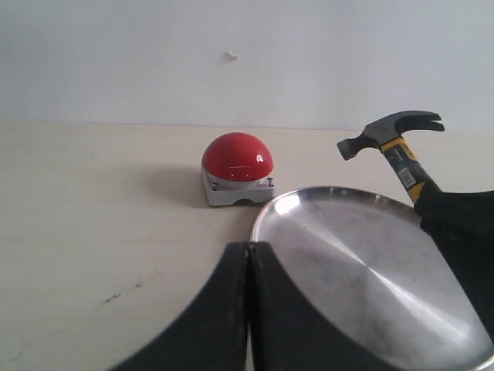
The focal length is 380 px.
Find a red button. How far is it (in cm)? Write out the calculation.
Pixel: (237, 157)
Opposite edges: (200, 171), (274, 165)
Apparent span = √((274 - 200)² + (171 - 165)²) = 74 px
Actual span ≈ 9.4 cm
Depth = focal length × actual span / apparent span = 380 × 9.4 / 74 = 48.3 cm
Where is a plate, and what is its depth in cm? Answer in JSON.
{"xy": [363, 263], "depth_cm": 41.2}
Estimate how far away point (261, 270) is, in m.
0.10
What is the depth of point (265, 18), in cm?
56.8
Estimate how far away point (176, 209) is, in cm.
45.1
